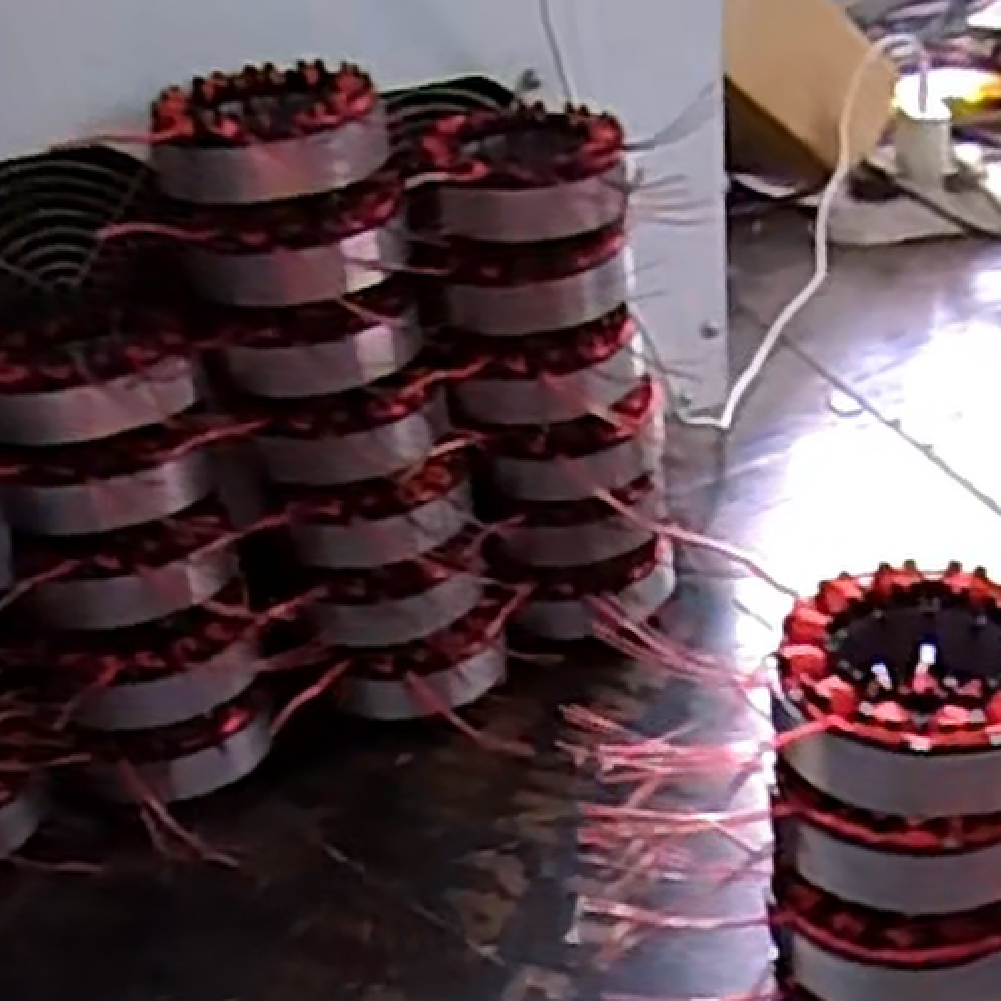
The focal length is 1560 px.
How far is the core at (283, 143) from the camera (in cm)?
59.6
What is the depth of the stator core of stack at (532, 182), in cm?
63.7
